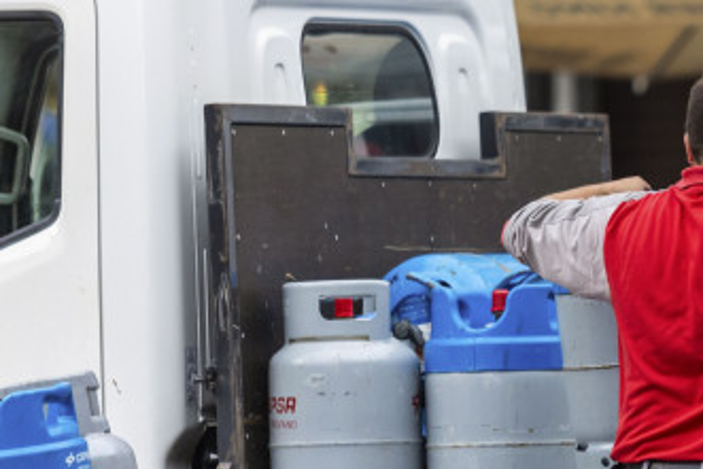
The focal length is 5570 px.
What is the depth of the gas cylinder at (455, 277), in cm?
1388.3
